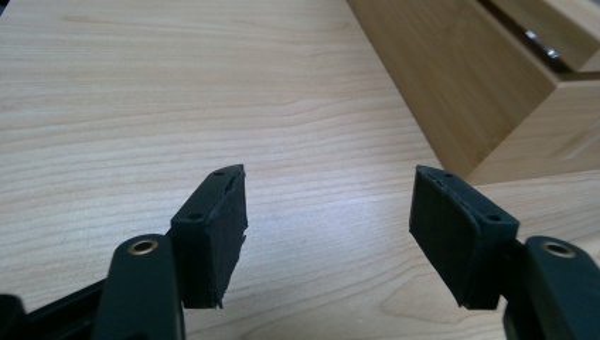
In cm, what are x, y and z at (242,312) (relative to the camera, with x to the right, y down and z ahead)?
(-2.3, 5.8, 12.4)

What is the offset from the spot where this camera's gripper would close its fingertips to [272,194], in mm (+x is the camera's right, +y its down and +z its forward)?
(-24, 5, 44)

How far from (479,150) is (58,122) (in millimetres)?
222

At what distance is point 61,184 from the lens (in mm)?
144

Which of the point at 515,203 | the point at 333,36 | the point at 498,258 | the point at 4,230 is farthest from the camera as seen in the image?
the point at 333,36

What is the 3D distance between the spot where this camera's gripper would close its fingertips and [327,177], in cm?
5.5

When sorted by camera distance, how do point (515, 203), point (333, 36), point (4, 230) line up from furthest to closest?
point (333, 36) → point (515, 203) → point (4, 230)

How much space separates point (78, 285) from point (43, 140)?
3.26 inches

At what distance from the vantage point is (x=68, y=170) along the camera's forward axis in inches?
5.87

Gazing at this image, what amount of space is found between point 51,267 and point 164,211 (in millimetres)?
47

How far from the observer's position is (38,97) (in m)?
0.172

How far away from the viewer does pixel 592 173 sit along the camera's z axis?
0.649 ft

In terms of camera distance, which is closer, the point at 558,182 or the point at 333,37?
the point at 558,182

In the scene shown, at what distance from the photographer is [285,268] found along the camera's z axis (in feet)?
0.449

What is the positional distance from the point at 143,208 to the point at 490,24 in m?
0.183

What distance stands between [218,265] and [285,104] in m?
0.139

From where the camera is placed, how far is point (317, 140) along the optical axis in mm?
182

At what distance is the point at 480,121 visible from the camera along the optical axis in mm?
153

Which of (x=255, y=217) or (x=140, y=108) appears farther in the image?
(x=140, y=108)

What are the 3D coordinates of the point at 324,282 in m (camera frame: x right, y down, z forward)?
(0.011, 0.050, 0.136)

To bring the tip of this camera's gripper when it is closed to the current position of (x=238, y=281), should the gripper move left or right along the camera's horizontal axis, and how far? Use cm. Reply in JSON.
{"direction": "left", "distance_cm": 3.6}

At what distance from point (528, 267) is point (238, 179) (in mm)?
72

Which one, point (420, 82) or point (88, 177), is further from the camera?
point (420, 82)

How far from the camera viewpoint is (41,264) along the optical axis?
0.407 feet

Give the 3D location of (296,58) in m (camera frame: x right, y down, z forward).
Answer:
(-0.003, -0.082, 0.225)

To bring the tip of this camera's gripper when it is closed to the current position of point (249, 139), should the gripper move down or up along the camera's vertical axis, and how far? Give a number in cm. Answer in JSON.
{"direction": "up", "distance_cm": 2.5}

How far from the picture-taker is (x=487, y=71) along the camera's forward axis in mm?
146
